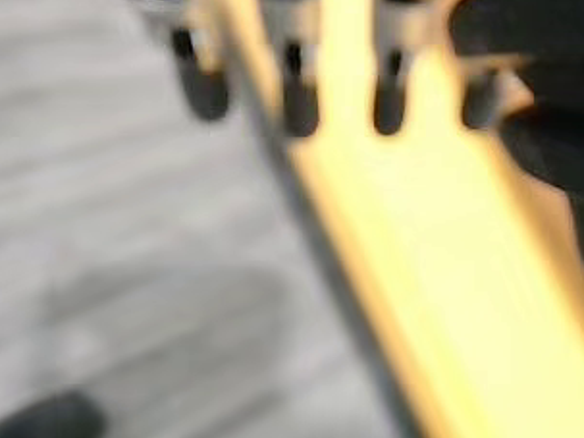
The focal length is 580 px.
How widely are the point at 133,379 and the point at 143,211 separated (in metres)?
0.17

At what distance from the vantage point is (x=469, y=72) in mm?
156

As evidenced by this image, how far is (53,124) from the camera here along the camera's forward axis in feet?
1.96

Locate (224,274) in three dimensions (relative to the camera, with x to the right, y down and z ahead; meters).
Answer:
(-0.068, 0.059, 0.610)

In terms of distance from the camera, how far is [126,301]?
568 mm

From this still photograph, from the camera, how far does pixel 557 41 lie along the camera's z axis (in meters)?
0.06

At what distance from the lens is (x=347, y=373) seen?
0.62m

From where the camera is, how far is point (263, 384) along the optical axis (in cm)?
58.8

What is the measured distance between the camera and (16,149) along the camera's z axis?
1.894 feet

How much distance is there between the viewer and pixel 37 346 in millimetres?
530

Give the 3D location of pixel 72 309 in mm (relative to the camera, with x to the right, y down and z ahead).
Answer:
(-201, 85, 549)

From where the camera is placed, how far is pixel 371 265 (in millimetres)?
462

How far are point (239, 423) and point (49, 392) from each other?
17.7 cm

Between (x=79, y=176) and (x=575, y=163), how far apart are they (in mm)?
576

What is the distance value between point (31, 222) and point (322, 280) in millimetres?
299

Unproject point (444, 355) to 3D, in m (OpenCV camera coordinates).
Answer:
(0.119, 0.105, 0.437)

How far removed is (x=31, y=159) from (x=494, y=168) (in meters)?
0.43
